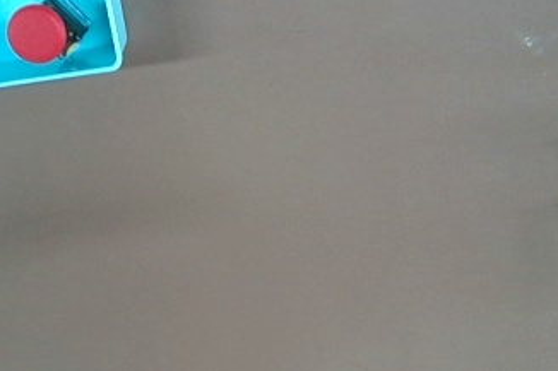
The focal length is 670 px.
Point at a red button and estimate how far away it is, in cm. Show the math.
Pixel: (36, 28)
Opposite edges: (7, 34), (65, 34)
Span in pixels = 65 − 7 = 58 px
Actual span ≈ 3.8 cm
Depth = focal length × actual span ÷ span in pixels = 670 × 3.8 ÷ 58 = 43.9 cm
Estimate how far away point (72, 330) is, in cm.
58.1
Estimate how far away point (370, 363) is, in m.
0.584
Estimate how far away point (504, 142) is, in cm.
52.3
